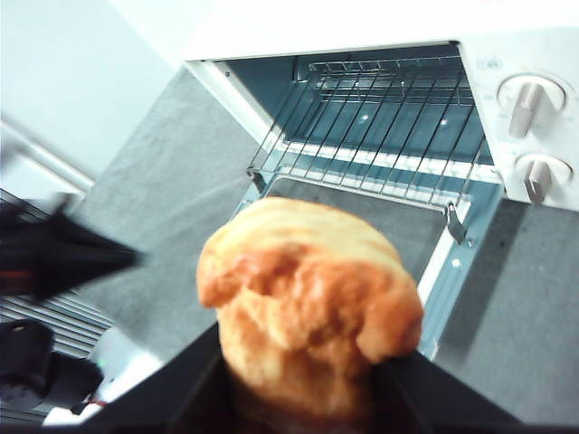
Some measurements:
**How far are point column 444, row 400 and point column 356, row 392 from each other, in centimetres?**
1.9 cm

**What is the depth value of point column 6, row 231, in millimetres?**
257 mm

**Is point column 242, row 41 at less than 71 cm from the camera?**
Yes

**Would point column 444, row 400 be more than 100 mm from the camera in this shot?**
No

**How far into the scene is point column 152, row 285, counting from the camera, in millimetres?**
581 mm

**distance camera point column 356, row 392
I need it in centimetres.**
8.4 cm

